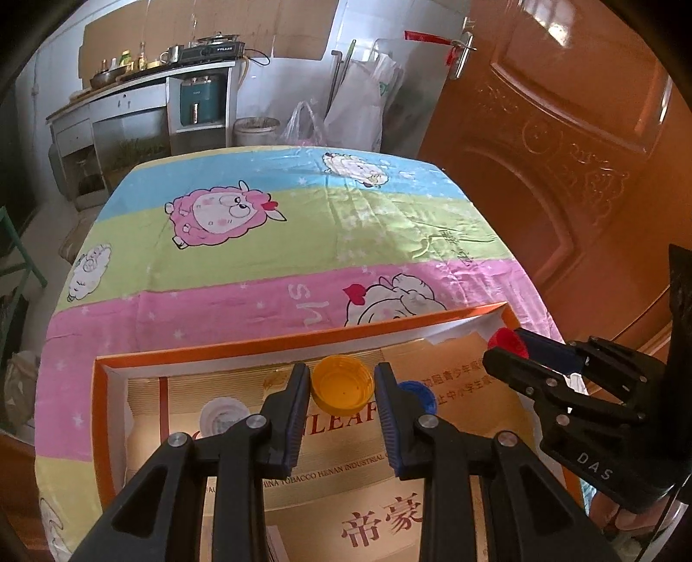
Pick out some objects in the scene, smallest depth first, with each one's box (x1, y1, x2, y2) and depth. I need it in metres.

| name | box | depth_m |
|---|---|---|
| cardboard box | [92, 303, 540, 562] | 0.113 |
| white bottle cap | [199, 397, 250, 437] | 0.124 |
| blue bottle cap | [398, 380, 437, 415] | 0.149 |
| white plastic bag | [277, 101, 327, 147] | 0.919 |
| white plastic bag | [325, 55, 398, 152] | 1.022 |
| white cabinet | [166, 66, 240, 156] | 1.067 |

